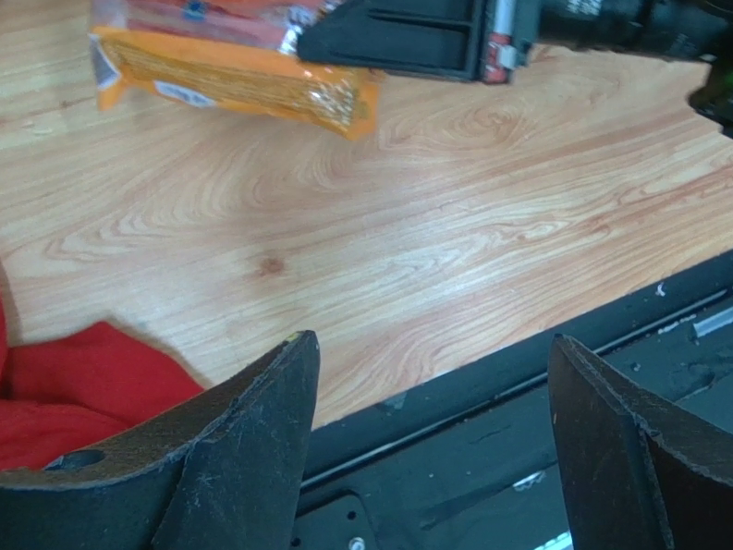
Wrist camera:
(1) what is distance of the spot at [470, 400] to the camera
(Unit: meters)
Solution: Roughly 0.448 m.
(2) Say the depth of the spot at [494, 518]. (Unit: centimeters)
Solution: Roughly 44.1 cm.
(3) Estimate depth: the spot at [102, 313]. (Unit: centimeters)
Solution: Roughly 39.6 cm.
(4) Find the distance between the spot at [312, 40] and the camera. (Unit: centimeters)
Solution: Roughly 27.5 cm.
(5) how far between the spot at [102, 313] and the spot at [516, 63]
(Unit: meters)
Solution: Roughly 0.293 m.
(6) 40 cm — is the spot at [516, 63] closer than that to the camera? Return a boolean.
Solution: True
